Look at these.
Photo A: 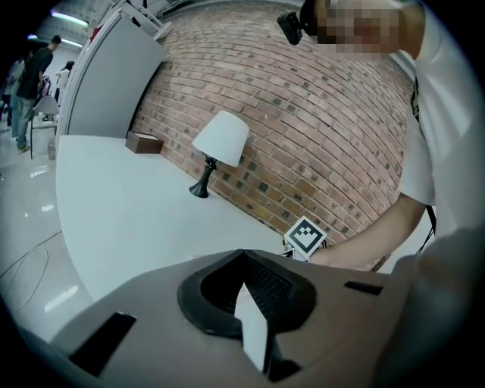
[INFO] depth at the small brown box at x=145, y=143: 50.7 cm
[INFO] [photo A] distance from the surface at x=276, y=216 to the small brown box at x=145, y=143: 85.3 cm
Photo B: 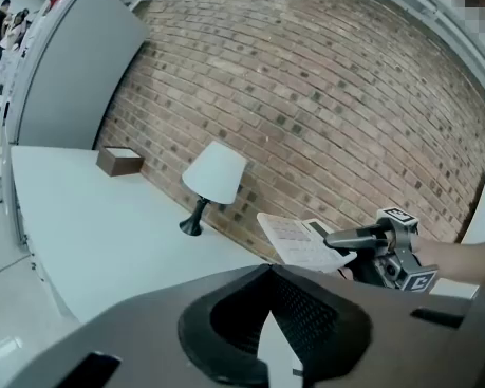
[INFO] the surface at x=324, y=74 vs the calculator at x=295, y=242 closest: The calculator at x=295, y=242
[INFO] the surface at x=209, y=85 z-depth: 68.2 cm
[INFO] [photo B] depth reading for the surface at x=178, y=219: 68.3 cm
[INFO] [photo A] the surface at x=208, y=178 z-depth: 50.5 cm
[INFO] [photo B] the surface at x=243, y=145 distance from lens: 67.9 cm
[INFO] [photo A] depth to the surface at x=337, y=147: 44.9 cm
